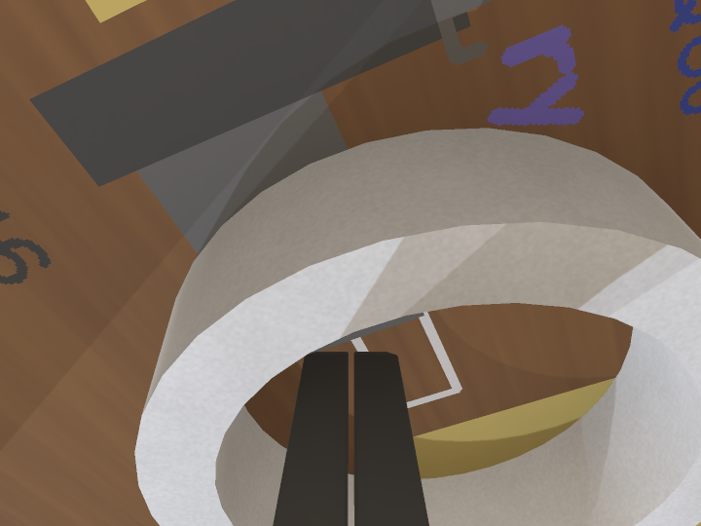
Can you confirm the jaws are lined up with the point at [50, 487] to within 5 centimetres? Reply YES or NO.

NO

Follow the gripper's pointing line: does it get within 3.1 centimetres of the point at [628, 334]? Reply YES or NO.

NO

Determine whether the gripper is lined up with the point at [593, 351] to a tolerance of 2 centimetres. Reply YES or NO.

NO

